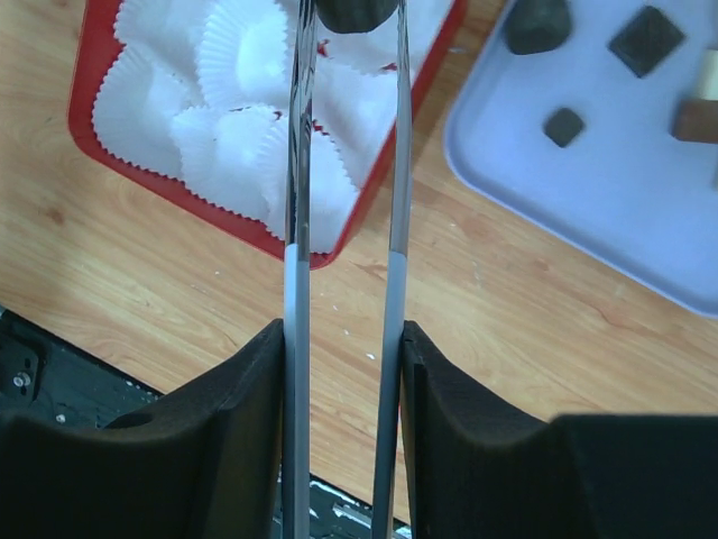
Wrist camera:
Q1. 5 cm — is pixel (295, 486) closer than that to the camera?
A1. no

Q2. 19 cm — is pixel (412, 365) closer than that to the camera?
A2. yes

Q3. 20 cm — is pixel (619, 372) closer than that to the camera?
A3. no

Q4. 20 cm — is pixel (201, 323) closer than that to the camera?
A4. no

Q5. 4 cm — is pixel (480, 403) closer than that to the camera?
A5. no

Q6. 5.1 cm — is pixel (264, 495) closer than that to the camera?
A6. no

